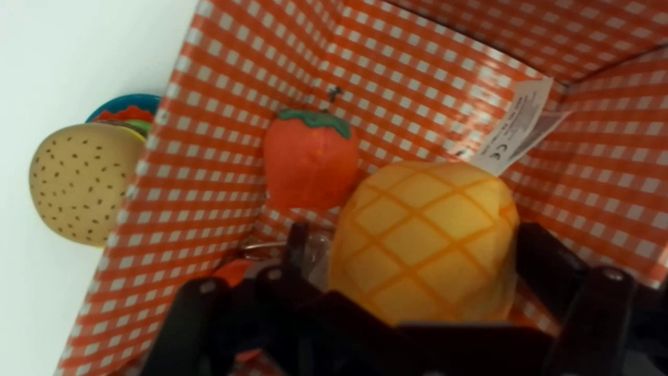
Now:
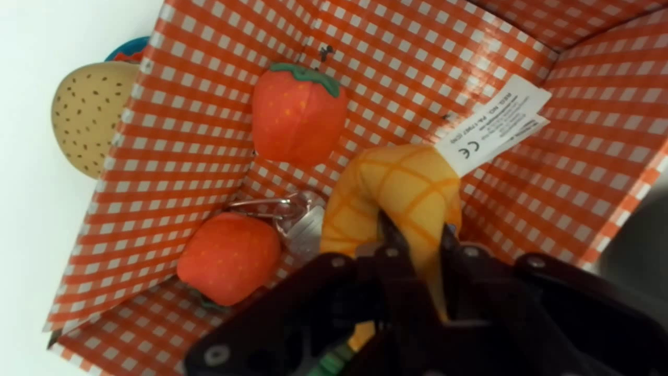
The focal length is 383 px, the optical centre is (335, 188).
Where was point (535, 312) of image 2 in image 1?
on the gripper
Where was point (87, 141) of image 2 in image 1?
[62, 203]
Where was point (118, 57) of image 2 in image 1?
[102, 116]
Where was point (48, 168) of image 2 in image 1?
[26, 219]
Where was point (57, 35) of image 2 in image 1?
[45, 88]
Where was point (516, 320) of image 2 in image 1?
on the gripper
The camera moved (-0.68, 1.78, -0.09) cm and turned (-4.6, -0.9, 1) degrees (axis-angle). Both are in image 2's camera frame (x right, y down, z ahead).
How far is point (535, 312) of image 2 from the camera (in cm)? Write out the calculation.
Same point in image 1: it moves with the camera, so can't triangulate
Estimated depth: about 9.2 cm
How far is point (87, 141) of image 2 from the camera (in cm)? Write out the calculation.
Same point in image 1: (62, 203)
Lens distortion: small
Corrected for the turn = (62, 203) rotated by (4.6, 0.9, -1) degrees = (71, 177)
Disparity in y = 177 - 141 = 36 px
Pixels from centre = 177 - 188 = -11 px
Depth = (focal length * move down - pixels from centre * move ahead) / disparity = (383 * 1.78 - (-11) * (-0.09)) / 36 = (681.74 - 0.99) / 36 = 680.75 / 36 = 18.9 cm
